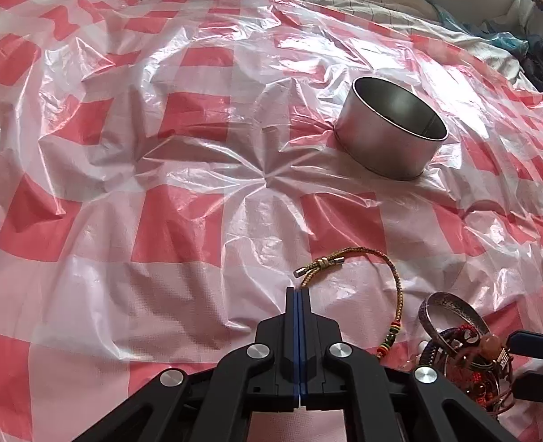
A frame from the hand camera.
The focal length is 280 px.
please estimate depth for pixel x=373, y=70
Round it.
35 centimetres from the camera.

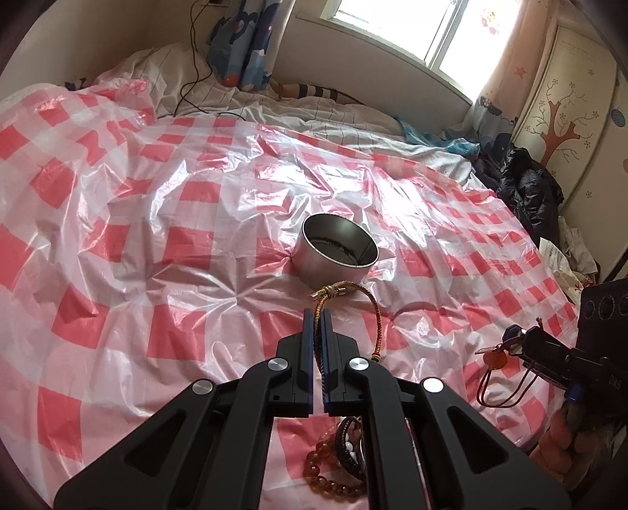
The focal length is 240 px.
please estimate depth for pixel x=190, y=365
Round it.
17 centimetres from the camera.

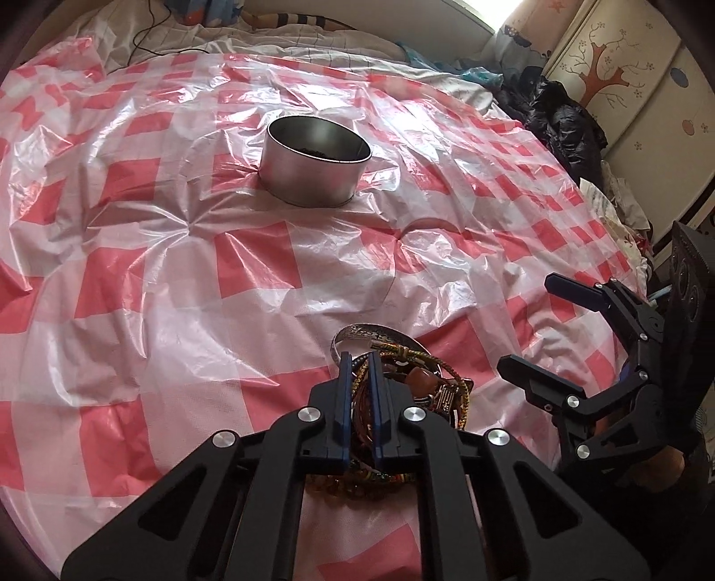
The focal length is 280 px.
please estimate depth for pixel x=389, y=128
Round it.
39 centimetres from the camera.

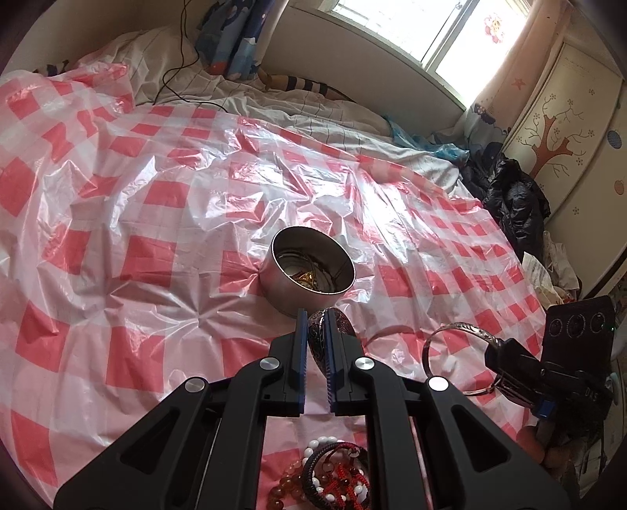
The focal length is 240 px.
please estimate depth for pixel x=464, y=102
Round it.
101 centimetres from the camera.

